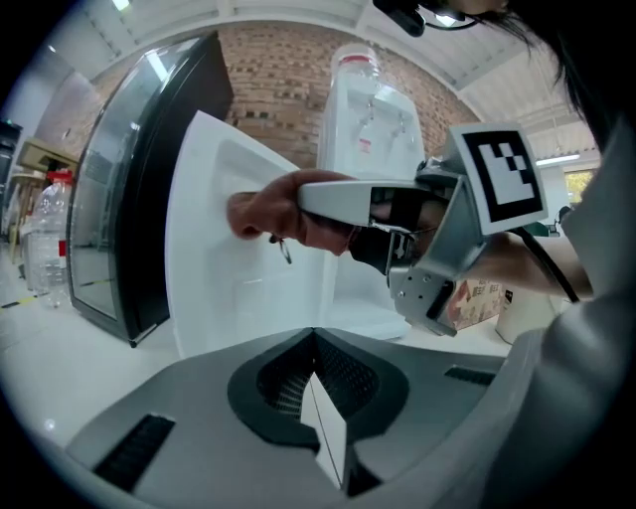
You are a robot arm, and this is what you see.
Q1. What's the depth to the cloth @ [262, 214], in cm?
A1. Roughly 13.7 cm from the viewpoint.

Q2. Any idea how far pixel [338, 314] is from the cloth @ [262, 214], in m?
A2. 0.372 m or so.

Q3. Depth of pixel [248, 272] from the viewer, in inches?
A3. Maybe 8.1 in.

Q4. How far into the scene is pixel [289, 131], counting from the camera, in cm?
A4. Its depth is about 62.9 cm.

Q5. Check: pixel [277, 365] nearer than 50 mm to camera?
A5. No

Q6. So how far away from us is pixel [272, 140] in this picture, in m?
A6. Approximately 0.616 m.

